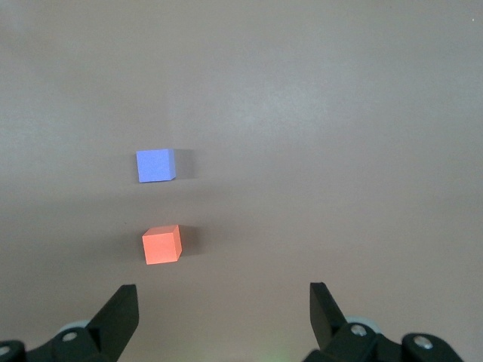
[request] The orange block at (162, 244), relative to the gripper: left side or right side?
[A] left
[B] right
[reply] [A] left
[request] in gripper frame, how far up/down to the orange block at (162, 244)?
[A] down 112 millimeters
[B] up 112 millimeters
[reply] [A] down 112 millimeters
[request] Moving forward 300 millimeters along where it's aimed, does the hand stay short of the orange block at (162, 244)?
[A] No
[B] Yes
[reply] [B] Yes
